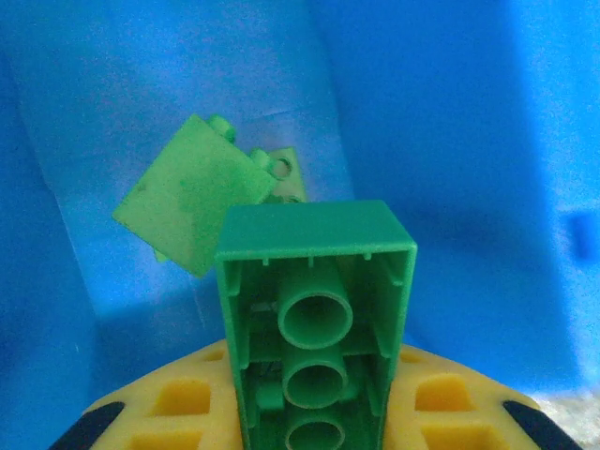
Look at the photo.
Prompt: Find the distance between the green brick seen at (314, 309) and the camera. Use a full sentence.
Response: Looking through the camera, the green brick seen at (314, 309) is about 7.2 cm away.

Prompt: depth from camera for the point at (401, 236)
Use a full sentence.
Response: The z-distance from the camera to the point at (401, 236) is 6.1 cm.

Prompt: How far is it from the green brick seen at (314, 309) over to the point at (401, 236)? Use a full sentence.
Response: The estimated distance from the point at (401, 236) to the green brick seen at (314, 309) is 2.4 cm.

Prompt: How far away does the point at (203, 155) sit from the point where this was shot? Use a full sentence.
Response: The depth of the point at (203, 155) is 10.6 cm.

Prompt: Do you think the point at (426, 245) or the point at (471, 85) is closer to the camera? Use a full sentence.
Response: Of the point at (471, 85) and the point at (426, 245), the one nearer the lens is the point at (471, 85).

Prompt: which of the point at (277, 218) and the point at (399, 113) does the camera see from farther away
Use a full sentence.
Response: From the camera's viewpoint, the farther of the point at (277, 218) and the point at (399, 113) is the point at (399, 113).

